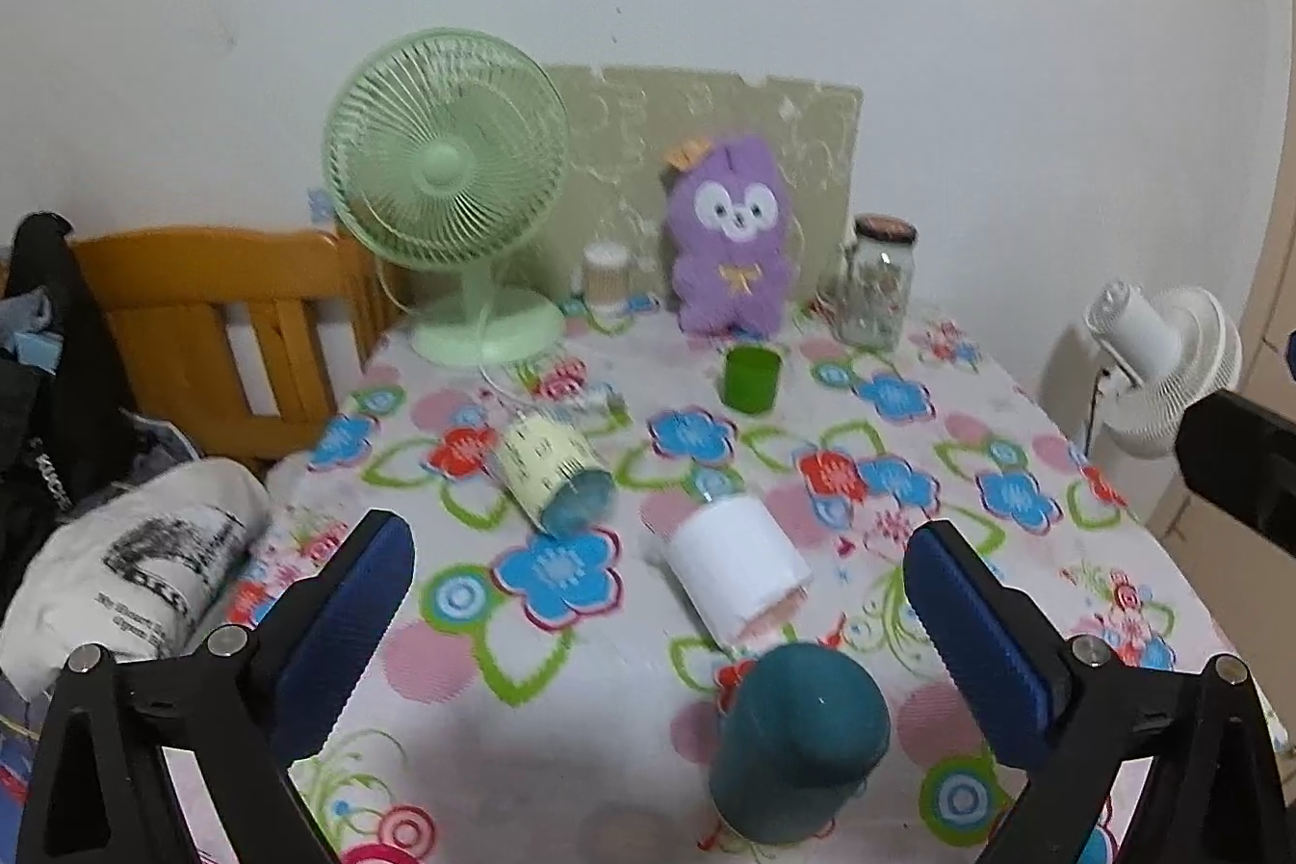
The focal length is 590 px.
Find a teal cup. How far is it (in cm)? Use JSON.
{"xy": [794, 744], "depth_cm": 16.0}
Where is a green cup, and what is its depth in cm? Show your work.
Location: (753, 379)
Endpoints: (745, 415), (756, 343)
Size in pixels = sqrt((756 - 745)**2 + (415 - 343)**2) = 73 px
True size ~ 6.9 cm
Depth = focal length * true size / size in pixels = 590 * 6.9 / 73 = 55.8 cm
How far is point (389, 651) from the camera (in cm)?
28.8
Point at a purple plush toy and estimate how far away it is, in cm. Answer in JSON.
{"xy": [732, 238], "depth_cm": 62.6}
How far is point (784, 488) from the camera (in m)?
0.44
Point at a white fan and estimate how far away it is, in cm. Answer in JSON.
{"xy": [1160, 349], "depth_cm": 63.2}
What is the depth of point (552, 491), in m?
0.35
